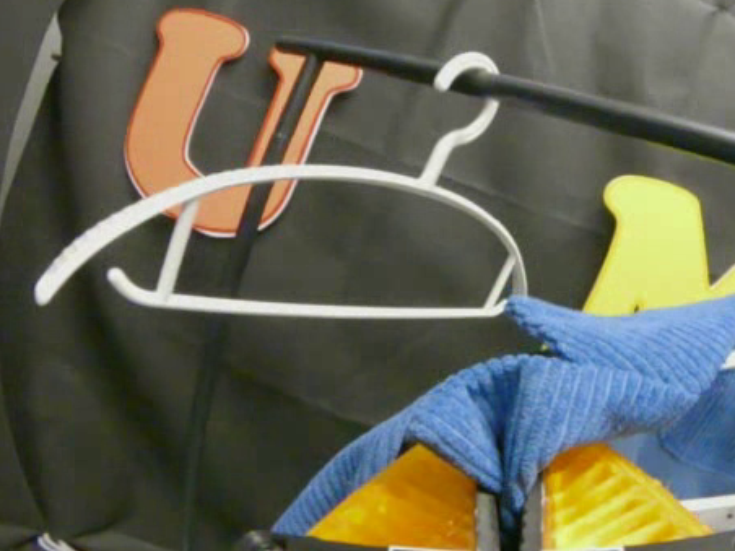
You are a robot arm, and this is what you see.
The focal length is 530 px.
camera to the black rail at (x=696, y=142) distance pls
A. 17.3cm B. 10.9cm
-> A
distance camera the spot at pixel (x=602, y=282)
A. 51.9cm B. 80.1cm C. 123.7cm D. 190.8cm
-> A
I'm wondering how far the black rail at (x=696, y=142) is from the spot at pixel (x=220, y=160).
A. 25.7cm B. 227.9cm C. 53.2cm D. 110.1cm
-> C
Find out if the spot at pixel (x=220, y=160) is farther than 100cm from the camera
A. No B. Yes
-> A
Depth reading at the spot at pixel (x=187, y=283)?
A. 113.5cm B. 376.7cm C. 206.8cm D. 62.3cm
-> D
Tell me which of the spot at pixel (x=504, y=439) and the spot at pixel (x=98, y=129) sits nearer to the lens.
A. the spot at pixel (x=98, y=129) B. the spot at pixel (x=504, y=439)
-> B
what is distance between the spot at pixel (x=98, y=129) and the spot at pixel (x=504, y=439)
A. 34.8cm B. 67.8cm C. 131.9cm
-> B
